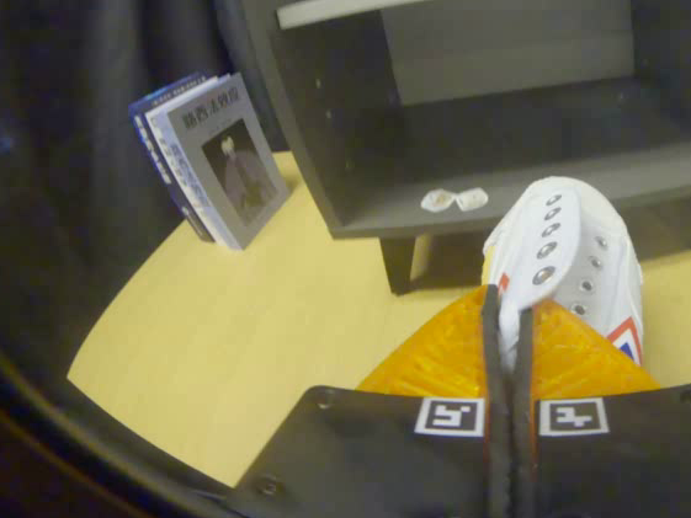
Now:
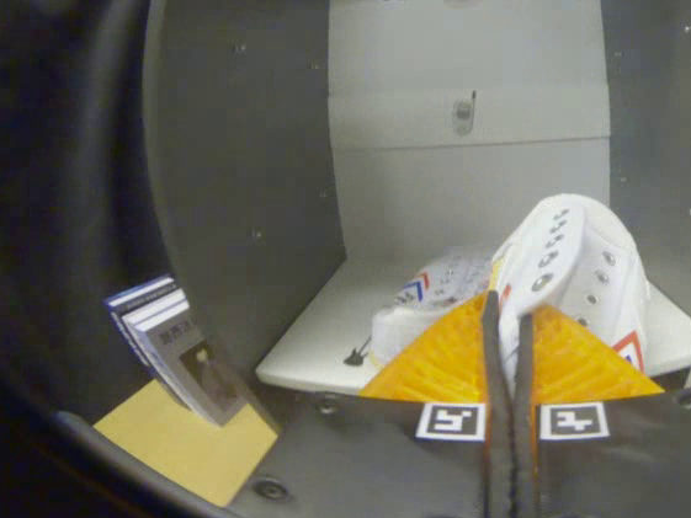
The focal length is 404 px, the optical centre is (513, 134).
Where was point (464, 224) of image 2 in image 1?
out of view
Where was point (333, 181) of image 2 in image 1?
out of view
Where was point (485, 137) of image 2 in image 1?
out of view
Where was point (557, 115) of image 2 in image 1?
out of view
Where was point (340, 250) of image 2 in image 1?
out of view
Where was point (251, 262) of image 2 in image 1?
out of view
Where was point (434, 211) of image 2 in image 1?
out of view
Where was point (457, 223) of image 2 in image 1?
out of view
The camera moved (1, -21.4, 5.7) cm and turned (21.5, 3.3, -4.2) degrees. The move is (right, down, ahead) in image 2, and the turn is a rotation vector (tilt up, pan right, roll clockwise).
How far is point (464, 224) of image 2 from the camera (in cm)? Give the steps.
In image 1: out of view, so can't triangulate
Depth by eye ≈ 47.0 cm
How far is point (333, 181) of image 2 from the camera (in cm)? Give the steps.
In image 1: out of view, so can't triangulate
Depth by eye ≈ 44.0 cm
